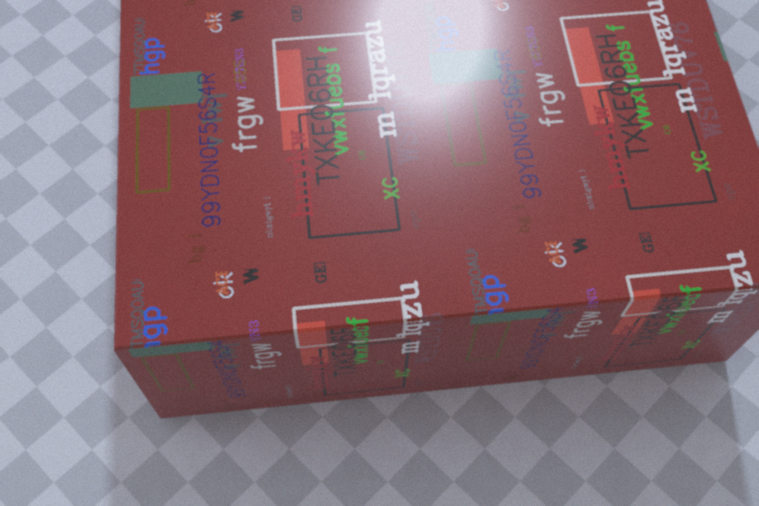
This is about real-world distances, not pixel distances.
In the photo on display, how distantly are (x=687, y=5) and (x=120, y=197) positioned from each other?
196mm

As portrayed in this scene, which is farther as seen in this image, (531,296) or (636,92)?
(636,92)

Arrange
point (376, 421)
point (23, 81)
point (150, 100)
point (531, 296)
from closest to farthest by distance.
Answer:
point (531, 296)
point (150, 100)
point (376, 421)
point (23, 81)

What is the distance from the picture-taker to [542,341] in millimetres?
282

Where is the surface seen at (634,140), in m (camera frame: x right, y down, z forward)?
(0.079, -0.035, 0.283)

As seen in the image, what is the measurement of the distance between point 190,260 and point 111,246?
88 millimetres

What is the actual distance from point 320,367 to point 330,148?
6.7 cm

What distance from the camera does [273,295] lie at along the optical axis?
0.845 feet

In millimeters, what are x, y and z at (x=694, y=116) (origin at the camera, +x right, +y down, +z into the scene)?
(99, -43, 288)

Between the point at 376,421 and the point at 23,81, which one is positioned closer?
the point at 376,421

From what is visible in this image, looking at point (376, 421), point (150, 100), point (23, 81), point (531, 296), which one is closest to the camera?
point (531, 296)

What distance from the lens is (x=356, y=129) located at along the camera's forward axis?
283 mm

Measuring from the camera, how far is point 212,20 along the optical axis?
301 mm

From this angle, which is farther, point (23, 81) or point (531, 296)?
point (23, 81)

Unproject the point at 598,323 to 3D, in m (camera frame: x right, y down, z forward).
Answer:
(0.065, 0.021, 0.273)

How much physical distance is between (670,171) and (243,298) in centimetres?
13.3

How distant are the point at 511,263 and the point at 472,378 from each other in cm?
5.9

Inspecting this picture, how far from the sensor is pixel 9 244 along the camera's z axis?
13.28 inches

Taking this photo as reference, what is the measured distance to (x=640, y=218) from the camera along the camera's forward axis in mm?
271

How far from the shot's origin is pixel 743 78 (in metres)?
0.377

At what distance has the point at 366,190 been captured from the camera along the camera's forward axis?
27.3 cm

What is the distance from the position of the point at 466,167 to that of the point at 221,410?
4.56 inches

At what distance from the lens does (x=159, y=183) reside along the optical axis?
27.3 centimetres
